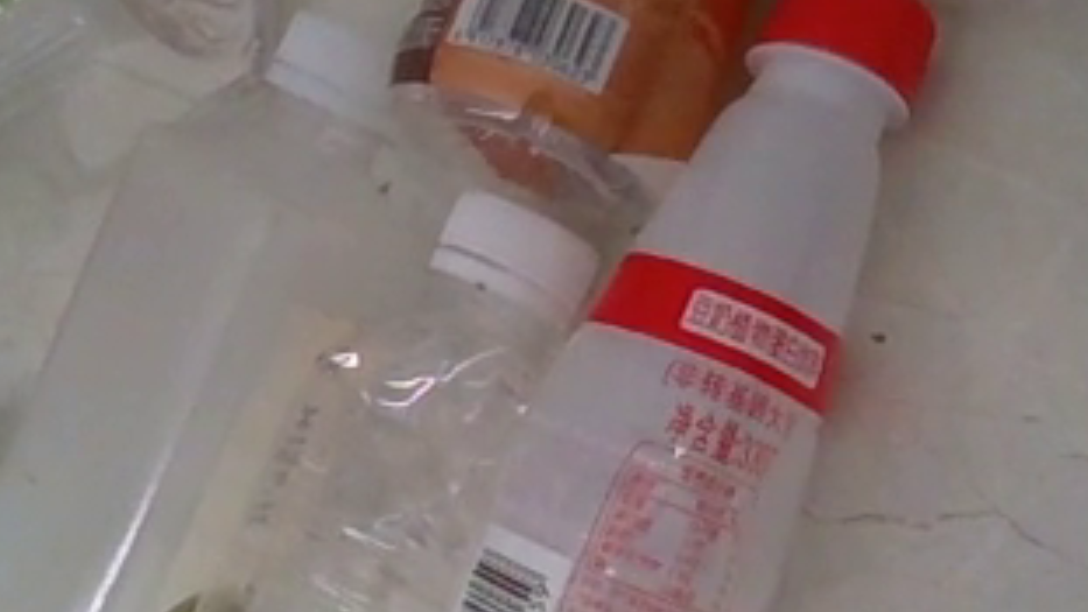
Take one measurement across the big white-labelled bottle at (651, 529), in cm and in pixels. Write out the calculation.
Real size: about 5.1 cm
Endpoints: (507, 466), (776, 584)
Apparent size = sqrt((776 - 507)^2 + (584 - 466)^2) = 294 px
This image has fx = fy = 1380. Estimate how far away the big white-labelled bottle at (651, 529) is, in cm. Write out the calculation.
Distance from the camera = focal length * real size / apparent size = 1380 * 5.1 / 294 = 23.9 cm
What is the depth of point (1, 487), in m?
0.304
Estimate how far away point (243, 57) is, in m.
0.337
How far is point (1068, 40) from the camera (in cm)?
24.5
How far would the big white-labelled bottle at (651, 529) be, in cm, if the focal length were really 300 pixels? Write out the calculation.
Distance from the camera = focal length * real size / apparent size = 300 * 5.1 / 294 = 5.2 cm
